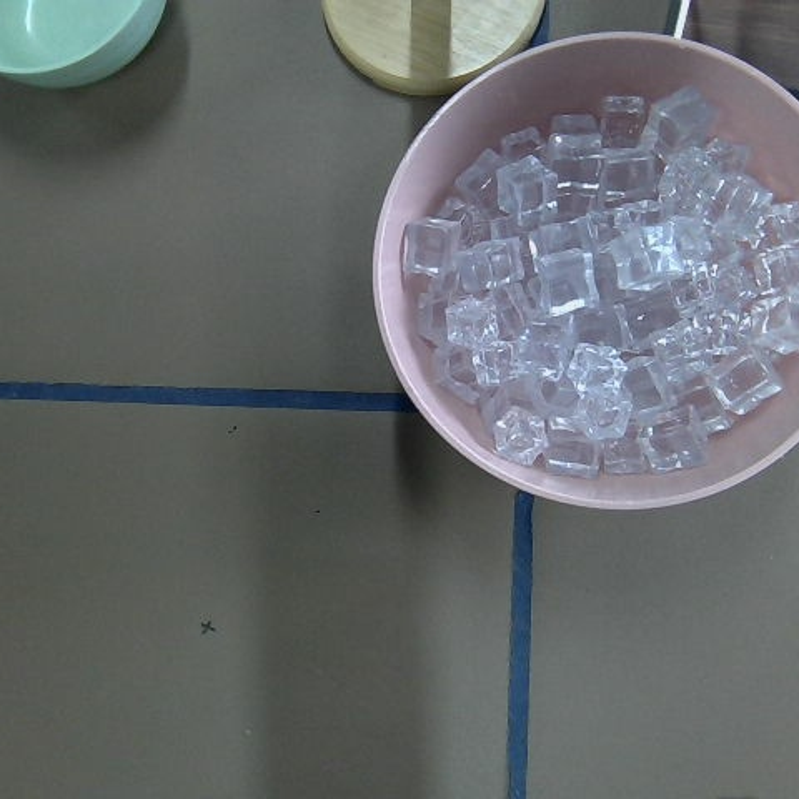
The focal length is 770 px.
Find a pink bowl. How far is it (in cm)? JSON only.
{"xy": [563, 75], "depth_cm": 34.6}
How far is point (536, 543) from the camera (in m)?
0.406
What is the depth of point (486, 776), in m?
0.395
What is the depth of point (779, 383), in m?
0.342
